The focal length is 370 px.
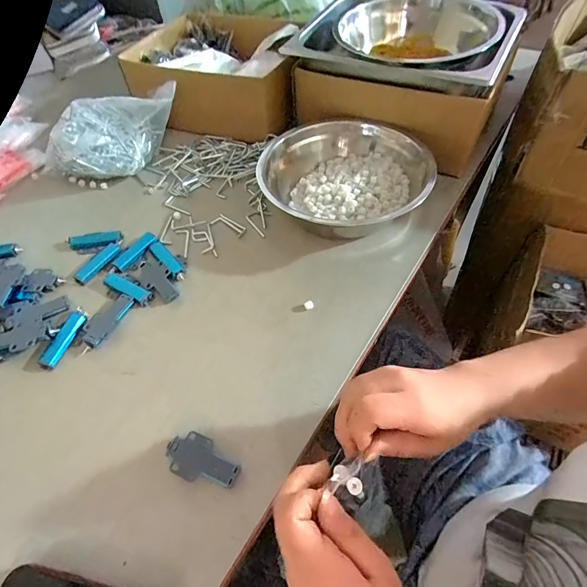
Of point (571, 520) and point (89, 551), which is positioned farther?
point (89, 551)

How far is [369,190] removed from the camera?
0.562 meters

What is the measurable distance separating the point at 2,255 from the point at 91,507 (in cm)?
41.5

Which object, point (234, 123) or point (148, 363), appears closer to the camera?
point (148, 363)

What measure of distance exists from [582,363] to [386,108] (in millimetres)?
470

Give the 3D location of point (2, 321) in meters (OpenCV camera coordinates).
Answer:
(-0.391, 0.037, 0.476)

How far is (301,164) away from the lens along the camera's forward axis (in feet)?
2.014

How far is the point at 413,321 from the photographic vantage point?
1.046 metres

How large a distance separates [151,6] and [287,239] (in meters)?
1.401

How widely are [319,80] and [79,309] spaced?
51.8 centimetres

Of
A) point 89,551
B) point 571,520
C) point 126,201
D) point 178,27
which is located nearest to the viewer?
point 571,520

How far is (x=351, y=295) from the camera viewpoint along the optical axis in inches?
19.50

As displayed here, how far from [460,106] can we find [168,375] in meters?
0.545

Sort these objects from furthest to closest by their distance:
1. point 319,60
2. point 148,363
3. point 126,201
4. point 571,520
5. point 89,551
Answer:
point 126,201, point 319,60, point 148,363, point 89,551, point 571,520

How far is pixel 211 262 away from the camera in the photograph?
1.746 feet

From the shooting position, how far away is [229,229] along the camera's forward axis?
1.862 ft

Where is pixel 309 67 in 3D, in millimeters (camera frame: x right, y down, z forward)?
(25, -365, 594)

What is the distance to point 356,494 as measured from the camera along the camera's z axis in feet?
0.879

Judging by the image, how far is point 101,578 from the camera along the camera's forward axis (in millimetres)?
311

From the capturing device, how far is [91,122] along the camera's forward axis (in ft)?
2.090

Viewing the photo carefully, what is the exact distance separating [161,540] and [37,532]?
0.118m

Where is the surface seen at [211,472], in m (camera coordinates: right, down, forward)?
(-0.081, 0.174, 0.352)

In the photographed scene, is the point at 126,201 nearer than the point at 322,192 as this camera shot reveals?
No
